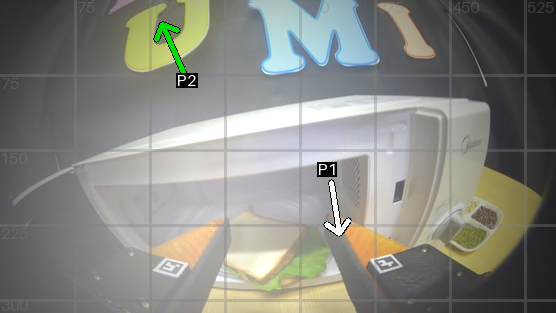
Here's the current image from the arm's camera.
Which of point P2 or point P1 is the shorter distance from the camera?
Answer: Point P1.
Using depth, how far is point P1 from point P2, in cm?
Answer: About 62.8 centimetres.
